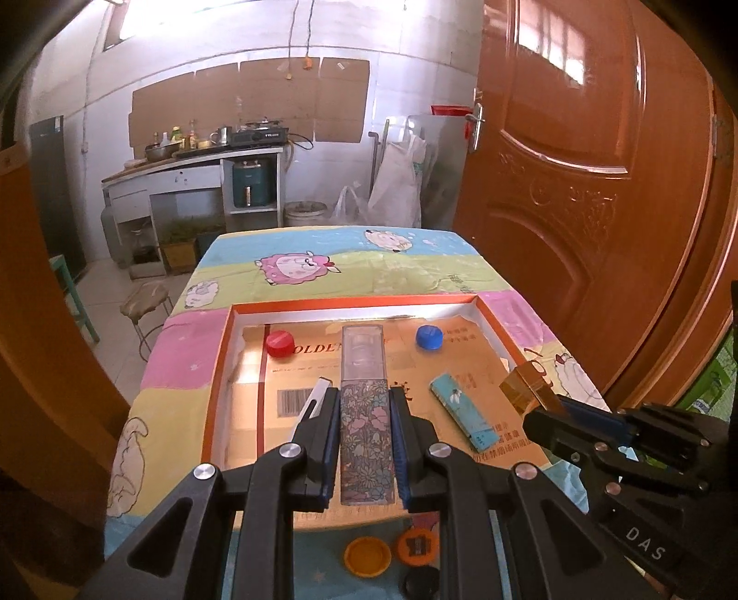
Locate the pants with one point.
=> not visible
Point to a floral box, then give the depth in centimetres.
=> (x=367, y=434), 10.5 cm
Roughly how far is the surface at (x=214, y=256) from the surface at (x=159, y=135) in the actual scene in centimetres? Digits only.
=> 191.7
